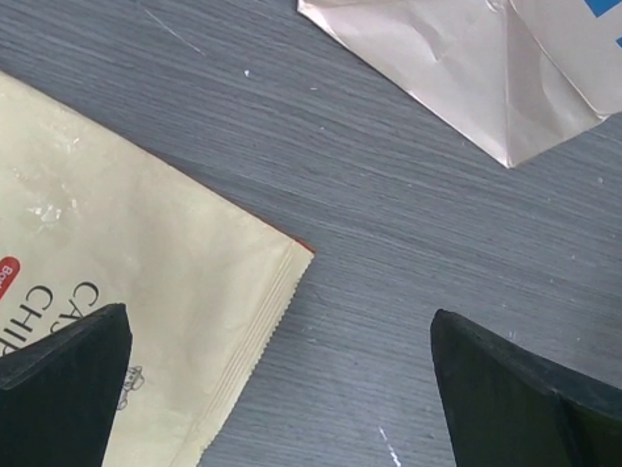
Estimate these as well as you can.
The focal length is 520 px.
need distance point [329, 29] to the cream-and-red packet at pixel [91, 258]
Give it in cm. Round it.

17

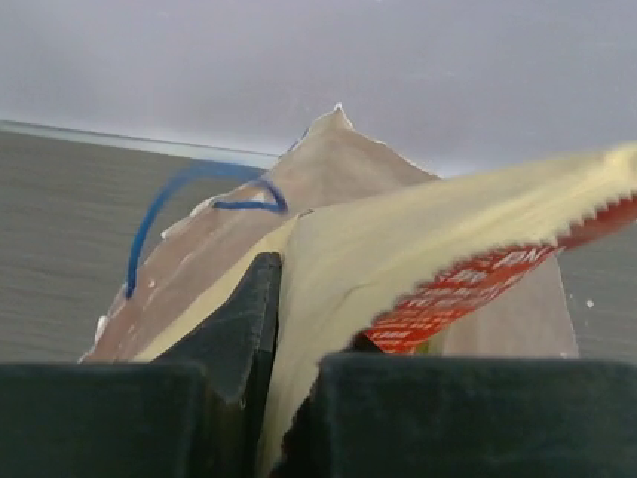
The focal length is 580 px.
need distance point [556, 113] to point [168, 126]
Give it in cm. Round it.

41

